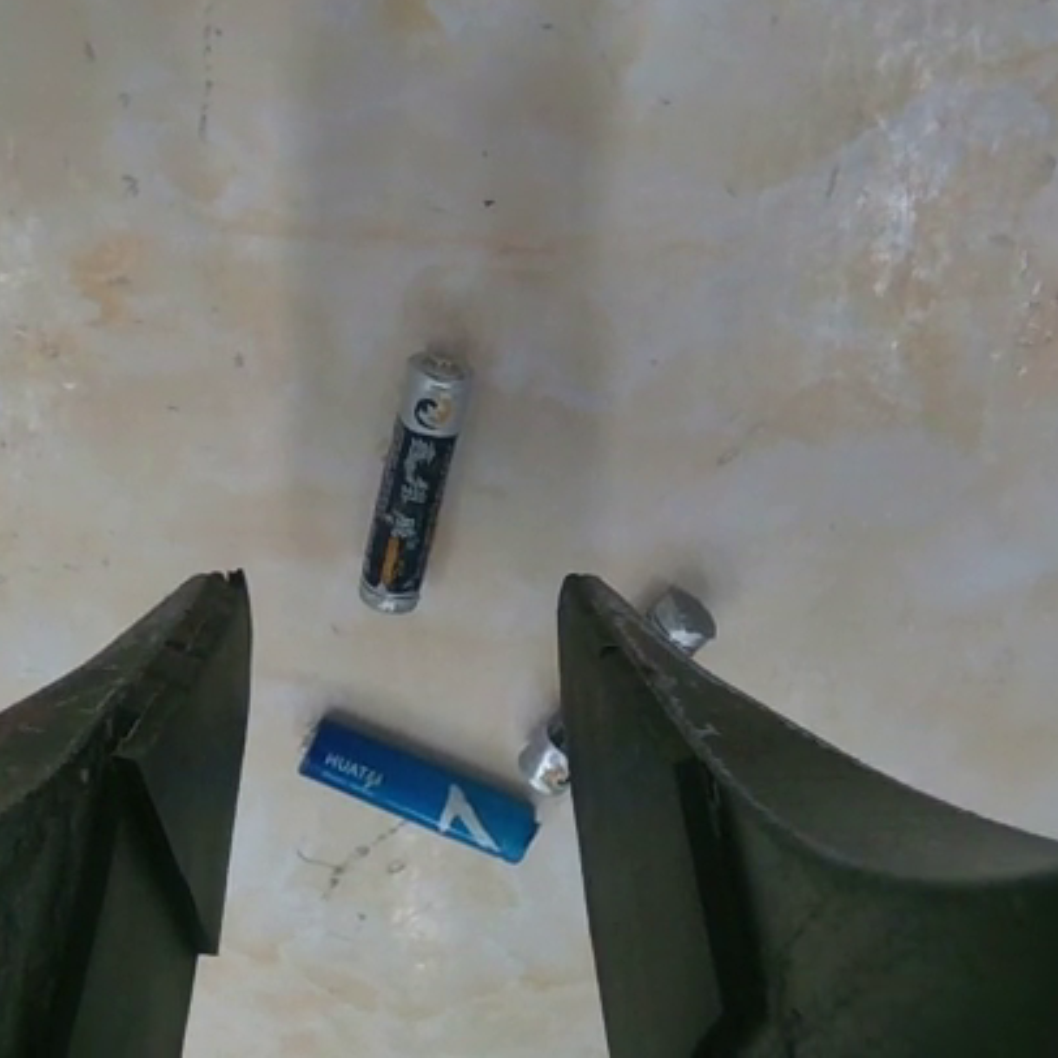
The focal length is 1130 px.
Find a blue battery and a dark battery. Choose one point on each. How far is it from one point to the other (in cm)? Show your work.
Blue battery: pixel (483, 816), depth ≈ 19.7 cm
Dark battery: pixel (428, 420), depth ≈ 16.5 cm
Gap in the image plane ≈ 7.0 cm
Depth gap = 19.7 − 16.5 = 3.2 cm
Straight-line distance = √(gap in the image plane² + depth gap²) = √(7.0² + 3.2²) = 7.7 cm
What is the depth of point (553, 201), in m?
0.158
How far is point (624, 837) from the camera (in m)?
0.098
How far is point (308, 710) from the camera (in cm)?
20.3
